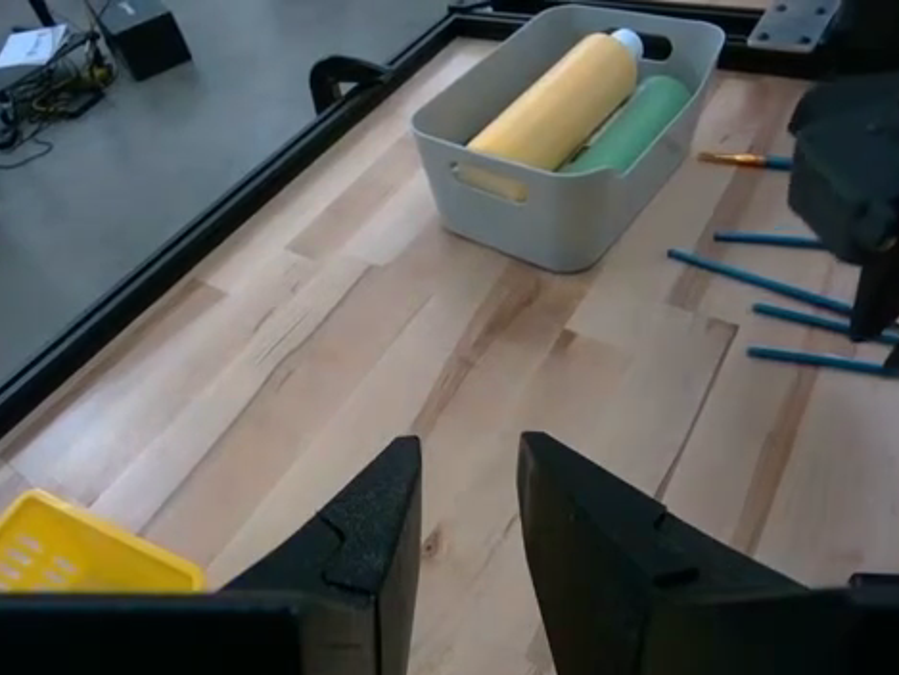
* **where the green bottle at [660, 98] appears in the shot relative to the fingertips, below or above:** above
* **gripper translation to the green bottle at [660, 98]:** right 15.7 centimeters, up 7.3 centimeters and forward 35.6 centimeters
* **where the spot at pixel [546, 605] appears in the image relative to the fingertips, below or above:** below
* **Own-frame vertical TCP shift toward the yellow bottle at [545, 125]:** up
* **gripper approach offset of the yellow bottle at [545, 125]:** 31.4 centimeters
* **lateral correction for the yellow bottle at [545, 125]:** right
